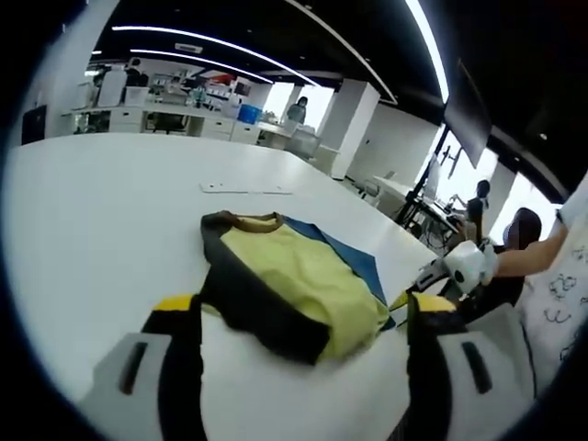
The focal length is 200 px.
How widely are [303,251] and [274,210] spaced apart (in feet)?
0.51

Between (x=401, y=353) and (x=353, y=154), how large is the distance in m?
4.89

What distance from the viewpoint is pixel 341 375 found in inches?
6.91

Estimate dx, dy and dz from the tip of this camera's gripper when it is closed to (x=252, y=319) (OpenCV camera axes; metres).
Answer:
(-0.055, 0.068, 0.069)

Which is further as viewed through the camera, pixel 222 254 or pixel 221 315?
pixel 222 254

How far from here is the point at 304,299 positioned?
0.671 feet

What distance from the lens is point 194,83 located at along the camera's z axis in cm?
405.2

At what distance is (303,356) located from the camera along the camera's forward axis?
18.9cm

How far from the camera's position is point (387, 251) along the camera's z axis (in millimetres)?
530

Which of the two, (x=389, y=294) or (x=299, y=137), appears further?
(x=299, y=137)

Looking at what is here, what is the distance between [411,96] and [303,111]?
267.6 cm

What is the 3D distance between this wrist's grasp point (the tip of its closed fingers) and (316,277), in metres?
0.17

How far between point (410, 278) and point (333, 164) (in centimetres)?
377.4

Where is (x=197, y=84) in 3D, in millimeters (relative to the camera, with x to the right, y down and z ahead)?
(-3112, -3912, 4138)

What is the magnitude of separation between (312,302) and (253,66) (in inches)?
290.55

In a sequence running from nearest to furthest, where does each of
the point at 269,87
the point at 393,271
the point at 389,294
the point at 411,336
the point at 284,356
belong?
the point at 411,336, the point at 284,356, the point at 389,294, the point at 393,271, the point at 269,87

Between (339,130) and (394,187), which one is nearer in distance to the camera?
(394,187)

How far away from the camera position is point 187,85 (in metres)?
3.94

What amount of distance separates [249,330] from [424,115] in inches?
220.72

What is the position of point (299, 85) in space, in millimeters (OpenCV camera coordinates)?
(-125, -4503, 5645)

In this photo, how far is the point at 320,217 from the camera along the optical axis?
0.56 m

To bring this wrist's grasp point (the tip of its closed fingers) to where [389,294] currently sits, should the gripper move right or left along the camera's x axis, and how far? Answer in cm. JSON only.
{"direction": "right", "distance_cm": 18.4}

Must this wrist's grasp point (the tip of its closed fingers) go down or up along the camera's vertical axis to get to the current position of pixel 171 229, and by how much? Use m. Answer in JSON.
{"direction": "up", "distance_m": 0.027}

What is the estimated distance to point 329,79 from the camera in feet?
15.12

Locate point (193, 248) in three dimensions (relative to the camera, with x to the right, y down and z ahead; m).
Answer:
(-0.173, 0.052, 0.269)

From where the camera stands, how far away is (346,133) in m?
4.11

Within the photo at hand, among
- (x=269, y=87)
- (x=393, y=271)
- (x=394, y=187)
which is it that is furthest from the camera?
(x=269, y=87)
